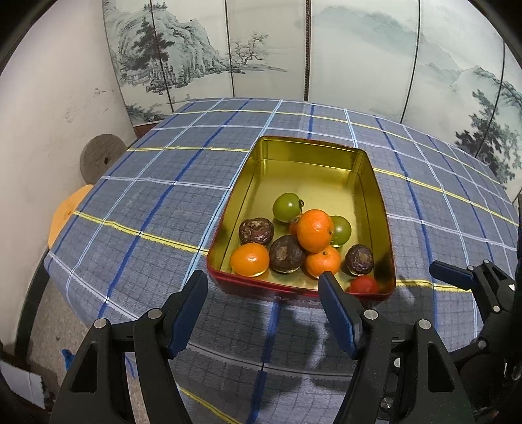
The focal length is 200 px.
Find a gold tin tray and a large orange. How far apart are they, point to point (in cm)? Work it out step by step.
Gold tin tray: pixel (334, 180), depth: about 30.5 cm
Large orange: pixel (323, 261), depth: about 18.9 cm
Difference in the image plane: about 12.0 cm
Depth difference = 30.5 - 18.9 = 11.6 cm
Distance = sqrt(difference in the image plane^2 + depth difference^2) = sqrt(12.0^2 + 11.6^2) = 16.7 cm
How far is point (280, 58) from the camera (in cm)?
72.8
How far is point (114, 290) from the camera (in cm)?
19.7
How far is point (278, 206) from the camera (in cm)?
23.6
